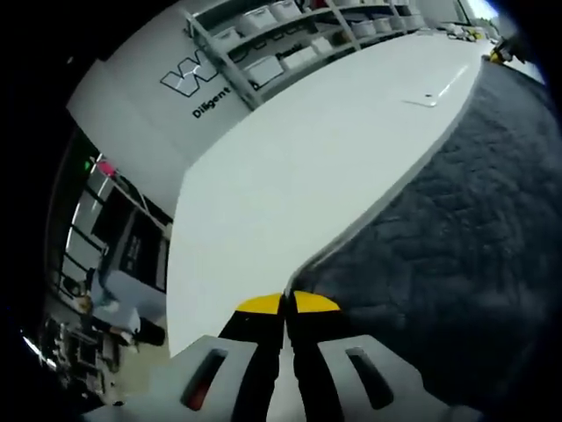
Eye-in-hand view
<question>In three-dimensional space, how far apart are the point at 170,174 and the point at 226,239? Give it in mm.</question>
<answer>2515 millimeters.</answer>
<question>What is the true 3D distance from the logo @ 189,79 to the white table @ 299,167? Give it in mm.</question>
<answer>2578 millimeters.</answer>
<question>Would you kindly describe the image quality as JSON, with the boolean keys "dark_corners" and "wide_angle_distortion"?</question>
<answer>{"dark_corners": true, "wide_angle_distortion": true}</answer>
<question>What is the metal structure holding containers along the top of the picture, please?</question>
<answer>A shelving rack</answer>
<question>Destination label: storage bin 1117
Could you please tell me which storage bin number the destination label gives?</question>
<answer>The destination label gives storage bin 1117.</answer>
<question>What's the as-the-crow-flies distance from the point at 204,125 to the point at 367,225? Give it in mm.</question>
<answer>2566 millimeters.</answer>
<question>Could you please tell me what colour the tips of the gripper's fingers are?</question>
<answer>The tips of the gripper's fingers are yellow.</answer>
